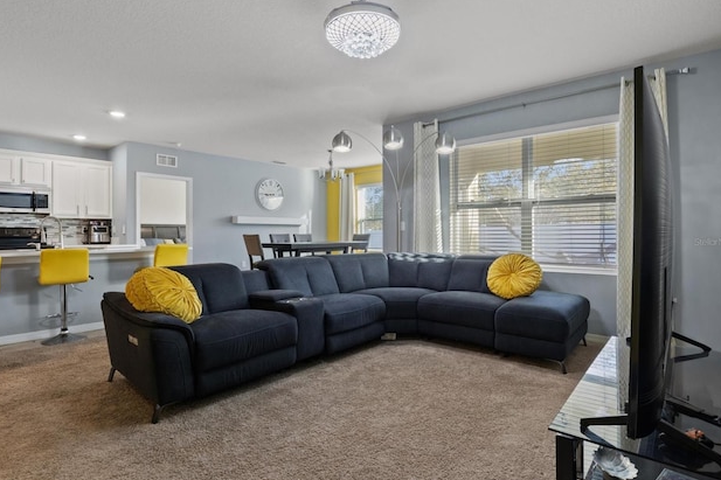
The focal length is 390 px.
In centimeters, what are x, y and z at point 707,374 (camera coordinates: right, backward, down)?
(122, -136, 47)

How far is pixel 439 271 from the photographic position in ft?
14.1

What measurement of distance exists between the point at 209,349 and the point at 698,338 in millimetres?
3885

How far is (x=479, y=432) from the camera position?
79.3 inches

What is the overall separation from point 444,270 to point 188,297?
2.68 m

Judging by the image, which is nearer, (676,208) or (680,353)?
(680,353)

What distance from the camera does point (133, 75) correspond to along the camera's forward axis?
378 centimetres

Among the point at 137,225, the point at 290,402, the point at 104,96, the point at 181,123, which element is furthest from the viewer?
the point at 137,225

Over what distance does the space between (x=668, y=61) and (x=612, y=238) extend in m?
1.64

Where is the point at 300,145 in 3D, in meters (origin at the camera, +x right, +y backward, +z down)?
(-1.03, -6.71, -1.63)

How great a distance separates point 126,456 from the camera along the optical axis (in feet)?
6.00

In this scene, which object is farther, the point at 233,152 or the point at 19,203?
the point at 233,152

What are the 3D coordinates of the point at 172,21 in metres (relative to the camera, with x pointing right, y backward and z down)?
(-1.38, -2.86, -1.60)

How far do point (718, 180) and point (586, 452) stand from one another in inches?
127

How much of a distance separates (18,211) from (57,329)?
9.50ft

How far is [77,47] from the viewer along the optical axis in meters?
3.22

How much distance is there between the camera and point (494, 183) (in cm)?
455

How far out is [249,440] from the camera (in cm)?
196

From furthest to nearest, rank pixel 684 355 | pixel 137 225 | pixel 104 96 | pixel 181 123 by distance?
pixel 137 225
pixel 181 123
pixel 104 96
pixel 684 355

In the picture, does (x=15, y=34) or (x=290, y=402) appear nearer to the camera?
(x=290, y=402)

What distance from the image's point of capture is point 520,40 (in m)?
3.12

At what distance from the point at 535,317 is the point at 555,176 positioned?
5.97 feet

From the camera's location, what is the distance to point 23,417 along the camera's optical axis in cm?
223
